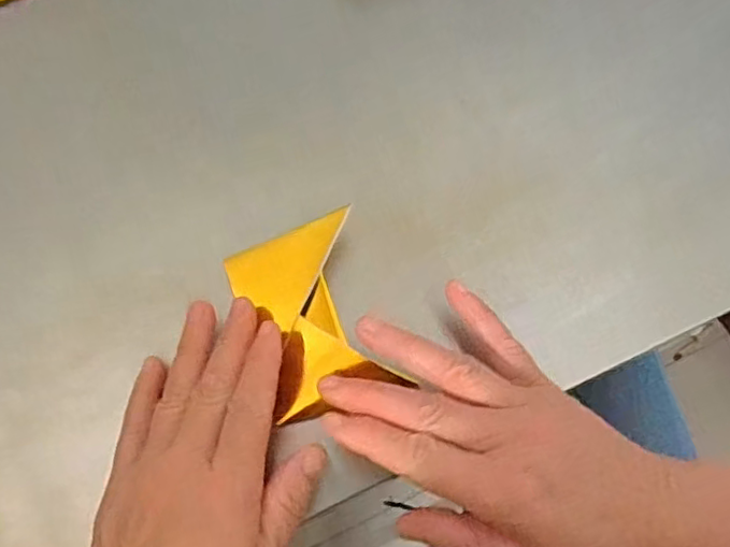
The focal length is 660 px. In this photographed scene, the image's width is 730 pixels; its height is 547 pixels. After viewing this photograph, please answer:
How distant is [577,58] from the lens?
416mm

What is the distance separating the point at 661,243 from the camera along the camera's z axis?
0.375m

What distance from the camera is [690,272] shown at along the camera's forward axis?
0.366 metres

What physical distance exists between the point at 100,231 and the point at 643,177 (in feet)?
1.059

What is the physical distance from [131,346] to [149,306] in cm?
2.4

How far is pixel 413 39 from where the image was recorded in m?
0.438

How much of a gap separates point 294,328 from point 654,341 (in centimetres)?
19.2

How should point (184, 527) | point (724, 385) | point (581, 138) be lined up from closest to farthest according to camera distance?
point (184, 527), point (581, 138), point (724, 385)

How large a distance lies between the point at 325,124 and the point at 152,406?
0.202 meters

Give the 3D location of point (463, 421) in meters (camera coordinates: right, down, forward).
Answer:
(0.044, 0.066, 0.296)

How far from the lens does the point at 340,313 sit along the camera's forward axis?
0.357 m

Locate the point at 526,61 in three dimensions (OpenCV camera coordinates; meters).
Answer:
(0.102, -0.134, 0.419)

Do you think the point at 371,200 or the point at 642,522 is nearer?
the point at 642,522

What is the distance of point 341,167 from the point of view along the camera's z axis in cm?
40.2

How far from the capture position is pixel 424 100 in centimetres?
41.7

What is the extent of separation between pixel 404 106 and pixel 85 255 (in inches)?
8.36

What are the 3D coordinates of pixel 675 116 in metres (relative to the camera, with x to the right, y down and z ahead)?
(0.189, -0.096, 0.404)

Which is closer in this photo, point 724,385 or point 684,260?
point 684,260

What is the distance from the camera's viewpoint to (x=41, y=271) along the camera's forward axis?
0.379 metres

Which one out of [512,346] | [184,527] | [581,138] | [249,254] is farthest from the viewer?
[581,138]

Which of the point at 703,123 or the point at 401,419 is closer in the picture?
the point at 401,419

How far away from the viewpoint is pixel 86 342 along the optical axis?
1.176ft

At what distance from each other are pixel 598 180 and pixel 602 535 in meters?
0.203
